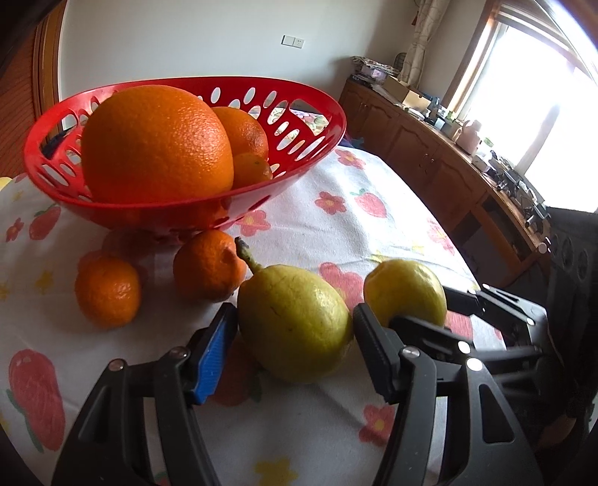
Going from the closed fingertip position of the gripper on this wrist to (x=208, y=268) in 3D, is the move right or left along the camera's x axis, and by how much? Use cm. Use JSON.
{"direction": "left", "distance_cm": 4.6}

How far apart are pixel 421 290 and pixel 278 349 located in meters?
0.091

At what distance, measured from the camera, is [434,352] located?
10.0cm

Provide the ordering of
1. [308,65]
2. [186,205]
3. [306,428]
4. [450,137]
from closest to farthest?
1. [186,205]
2. [306,428]
3. [450,137]
4. [308,65]

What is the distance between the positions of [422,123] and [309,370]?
5.030 ft

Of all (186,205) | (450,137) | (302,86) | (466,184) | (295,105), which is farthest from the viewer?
(295,105)

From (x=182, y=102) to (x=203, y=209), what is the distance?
5.5cm

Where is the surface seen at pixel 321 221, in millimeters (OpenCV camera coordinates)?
(24, -26, 224)

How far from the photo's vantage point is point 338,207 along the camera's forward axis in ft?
0.800

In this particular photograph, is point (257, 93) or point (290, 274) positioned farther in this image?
point (257, 93)

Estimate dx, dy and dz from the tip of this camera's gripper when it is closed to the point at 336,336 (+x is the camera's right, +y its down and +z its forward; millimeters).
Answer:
(18, 5, -32)

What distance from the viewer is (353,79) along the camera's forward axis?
158.6 cm

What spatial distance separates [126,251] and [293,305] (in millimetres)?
141

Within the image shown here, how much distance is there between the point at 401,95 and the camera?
1.212 meters

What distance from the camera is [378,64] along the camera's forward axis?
132.5cm

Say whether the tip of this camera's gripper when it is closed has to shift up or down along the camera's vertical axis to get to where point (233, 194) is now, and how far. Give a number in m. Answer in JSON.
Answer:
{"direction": "up", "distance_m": 0.056}

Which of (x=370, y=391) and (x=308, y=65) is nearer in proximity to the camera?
(x=370, y=391)

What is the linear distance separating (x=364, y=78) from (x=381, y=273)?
2.032 meters

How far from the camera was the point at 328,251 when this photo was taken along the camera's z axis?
7.95 inches

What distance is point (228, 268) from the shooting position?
119 mm

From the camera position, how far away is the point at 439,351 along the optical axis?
0.320ft

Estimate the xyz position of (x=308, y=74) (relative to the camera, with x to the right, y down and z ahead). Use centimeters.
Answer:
(9.8, -147.4, 154.3)

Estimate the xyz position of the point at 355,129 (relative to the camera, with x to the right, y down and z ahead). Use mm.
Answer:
(489, -1000, 1705)

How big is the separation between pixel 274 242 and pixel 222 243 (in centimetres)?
7.2

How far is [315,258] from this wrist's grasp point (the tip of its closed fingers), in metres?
0.069

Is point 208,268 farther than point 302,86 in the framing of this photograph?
No

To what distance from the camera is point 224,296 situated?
123mm
